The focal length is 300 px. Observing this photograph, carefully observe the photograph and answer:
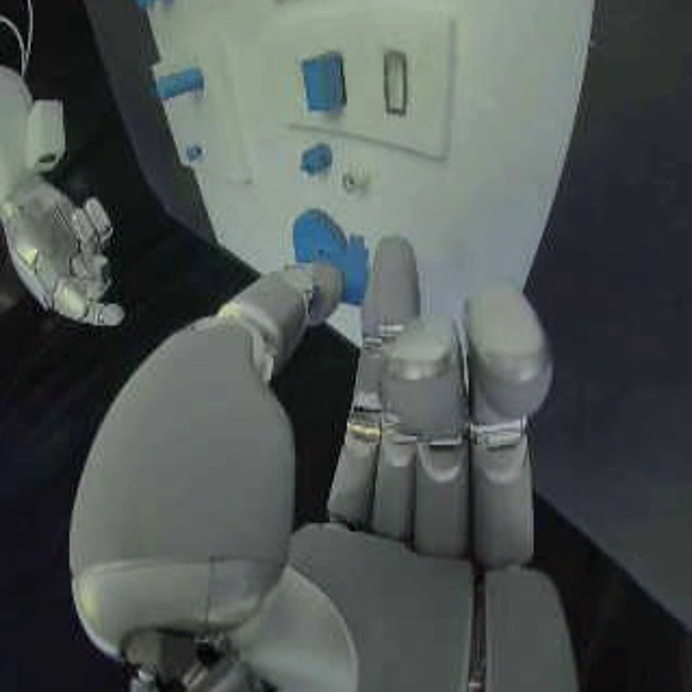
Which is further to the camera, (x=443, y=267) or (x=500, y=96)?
(x=443, y=267)

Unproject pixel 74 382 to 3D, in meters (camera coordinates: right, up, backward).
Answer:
(-0.886, -0.092, -0.703)

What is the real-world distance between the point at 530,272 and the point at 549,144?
5.2cm

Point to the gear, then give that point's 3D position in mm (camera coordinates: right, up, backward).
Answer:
(324, 241), at (-16, 62, -214)

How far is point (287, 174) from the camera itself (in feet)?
0.710

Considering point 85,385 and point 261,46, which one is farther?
point 85,385

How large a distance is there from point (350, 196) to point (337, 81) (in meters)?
0.067

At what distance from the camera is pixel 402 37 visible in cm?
10.2

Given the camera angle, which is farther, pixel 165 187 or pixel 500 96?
pixel 165 187

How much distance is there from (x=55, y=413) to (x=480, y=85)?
1.140 metres

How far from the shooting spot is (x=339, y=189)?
0.191m

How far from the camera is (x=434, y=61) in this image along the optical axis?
0.332 ft

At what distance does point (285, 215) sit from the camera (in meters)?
0.250

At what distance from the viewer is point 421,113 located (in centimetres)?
11.9

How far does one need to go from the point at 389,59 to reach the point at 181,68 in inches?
8.69

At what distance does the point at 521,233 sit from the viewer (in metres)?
0.124

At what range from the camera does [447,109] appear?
0.368 ft

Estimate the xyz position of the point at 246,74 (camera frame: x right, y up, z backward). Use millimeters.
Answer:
(-70, 163, -176)
